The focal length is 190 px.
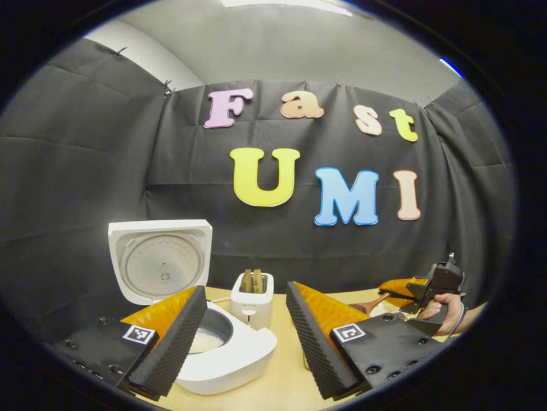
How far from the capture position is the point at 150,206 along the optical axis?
907mm

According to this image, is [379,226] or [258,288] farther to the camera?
[379,226]

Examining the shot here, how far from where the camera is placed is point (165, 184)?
36.00 inches

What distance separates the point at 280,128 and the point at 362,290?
1157 mm

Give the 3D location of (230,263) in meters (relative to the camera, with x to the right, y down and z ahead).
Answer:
(-0.223, 0.353, 0.905)

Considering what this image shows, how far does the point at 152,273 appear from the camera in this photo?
1.134 ft

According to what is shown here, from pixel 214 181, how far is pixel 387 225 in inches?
39.19

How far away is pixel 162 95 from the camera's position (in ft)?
3.046

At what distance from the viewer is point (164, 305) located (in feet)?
0.299

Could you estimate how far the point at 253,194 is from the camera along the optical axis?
2.993 ft

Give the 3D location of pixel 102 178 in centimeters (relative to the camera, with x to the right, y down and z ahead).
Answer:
(-79.9, -15.6, 56.7)

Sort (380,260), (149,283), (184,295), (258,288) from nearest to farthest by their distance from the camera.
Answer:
1. (184,295)
2. (149,283)
3. (258,288)
4. (380,260)

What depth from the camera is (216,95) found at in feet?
3.178

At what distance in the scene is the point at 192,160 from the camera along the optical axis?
935 mm

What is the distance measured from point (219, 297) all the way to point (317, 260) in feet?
1.780

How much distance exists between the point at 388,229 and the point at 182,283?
1.018 metres

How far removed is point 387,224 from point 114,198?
145.3cm

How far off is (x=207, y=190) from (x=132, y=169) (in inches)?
18.47

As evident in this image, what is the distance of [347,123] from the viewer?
91.2cm

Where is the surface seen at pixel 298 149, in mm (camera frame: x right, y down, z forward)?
(144, -339, 926)

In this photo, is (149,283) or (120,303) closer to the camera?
(149,283)

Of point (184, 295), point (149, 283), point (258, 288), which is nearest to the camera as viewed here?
point (184, 295)
